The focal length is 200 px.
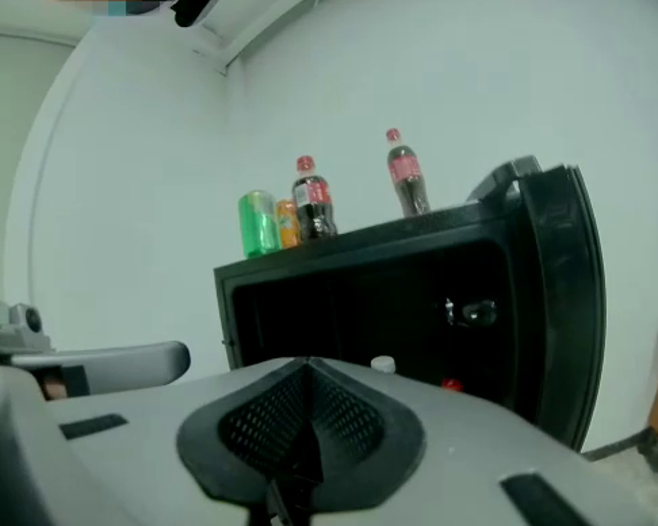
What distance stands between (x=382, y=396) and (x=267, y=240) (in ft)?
0.88

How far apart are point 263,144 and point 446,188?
928 millimetres

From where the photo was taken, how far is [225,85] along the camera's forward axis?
109.9 centimetres

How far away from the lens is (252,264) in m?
0.24

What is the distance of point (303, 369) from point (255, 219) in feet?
0.82

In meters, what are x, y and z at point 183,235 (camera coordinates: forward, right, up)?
(0.772, -0.638, 0.119)

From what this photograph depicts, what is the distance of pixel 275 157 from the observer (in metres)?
0.95

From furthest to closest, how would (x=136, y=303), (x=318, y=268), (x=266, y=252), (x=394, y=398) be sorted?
1. (x=136, y=303)
2. (x=266, y=252)
3. (x=318, y=268)
4. (x=394, y=398)

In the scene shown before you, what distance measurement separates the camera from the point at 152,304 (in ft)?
2.01

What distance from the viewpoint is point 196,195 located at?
85.3cm

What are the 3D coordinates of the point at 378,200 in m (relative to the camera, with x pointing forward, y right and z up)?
(0.752, 0.189, 0.235)

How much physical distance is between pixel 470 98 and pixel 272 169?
92.0 cm

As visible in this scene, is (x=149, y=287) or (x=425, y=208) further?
(x=149, y=287)

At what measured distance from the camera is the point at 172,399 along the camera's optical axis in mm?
48

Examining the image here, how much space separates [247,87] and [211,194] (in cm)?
87.3

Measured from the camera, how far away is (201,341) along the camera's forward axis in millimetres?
749

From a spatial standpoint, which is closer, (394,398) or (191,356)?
(394,398)

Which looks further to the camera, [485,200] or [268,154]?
[268,154]

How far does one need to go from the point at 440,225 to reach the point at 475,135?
2.322ft

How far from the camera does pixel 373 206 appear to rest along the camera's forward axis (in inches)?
30.03

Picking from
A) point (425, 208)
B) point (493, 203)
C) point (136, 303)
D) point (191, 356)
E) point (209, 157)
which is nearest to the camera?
point (493, 203)

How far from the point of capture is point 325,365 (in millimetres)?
102

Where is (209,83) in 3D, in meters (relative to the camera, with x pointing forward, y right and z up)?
(0.979, -0.793, 1.236)
